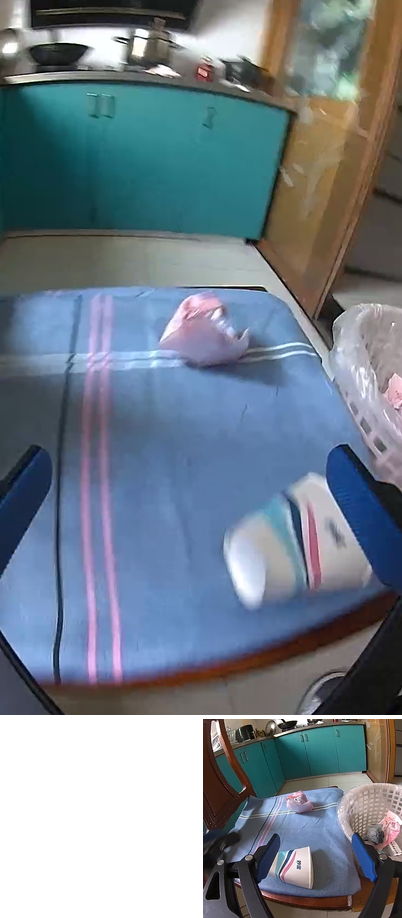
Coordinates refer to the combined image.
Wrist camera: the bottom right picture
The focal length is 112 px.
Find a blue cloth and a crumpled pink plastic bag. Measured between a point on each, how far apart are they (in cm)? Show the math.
Blue cloth: pixel (304, 829), depth ≈ 30.0 cm
Crumpled pink plastic bag: pixel (299, 804), depth ≈ 32.0 cm
Gap across the image ≈ 7.2 cm
Depth gap = 32.0 − 30.0 = 2.0 cm
Straight-line distance = √(gap across the image² + depth gap²) = √(7.2² + 2.0²) = 7.5 cm
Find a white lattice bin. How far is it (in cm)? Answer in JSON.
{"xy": [390, 804], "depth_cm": 33.9}
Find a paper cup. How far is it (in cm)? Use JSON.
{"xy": [294, 866], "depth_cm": 18.0}
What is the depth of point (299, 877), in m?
0.16
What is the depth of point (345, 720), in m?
1.35
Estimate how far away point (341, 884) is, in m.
0.16
